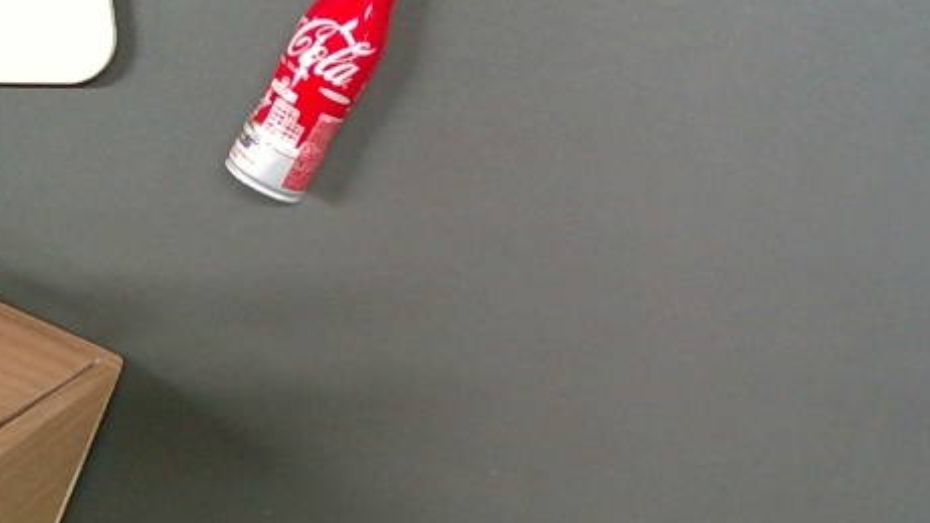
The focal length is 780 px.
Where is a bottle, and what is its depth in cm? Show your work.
Location: (327, 65)
Opposite edges: (292, 34), (369, 78)
Span in the image = sqrt((369 - 292)**2 + (78 - 34)**2) = 89 px
Actual span ~ 5.2 cm
Distance from the camera = focal length * actual span / span in the image = 780 * 5.2 / 89 = 45.6 cm
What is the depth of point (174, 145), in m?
0.529
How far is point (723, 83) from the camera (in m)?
0.527
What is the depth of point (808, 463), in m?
0.607
